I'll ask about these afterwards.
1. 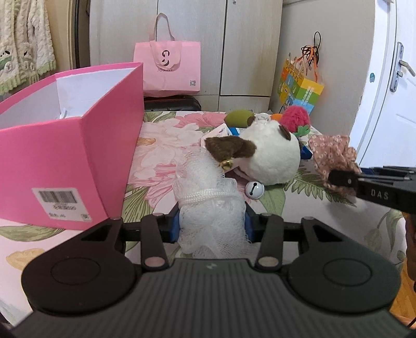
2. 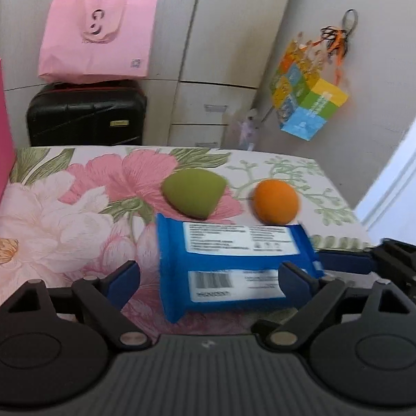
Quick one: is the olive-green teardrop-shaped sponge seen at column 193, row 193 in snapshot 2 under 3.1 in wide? yes
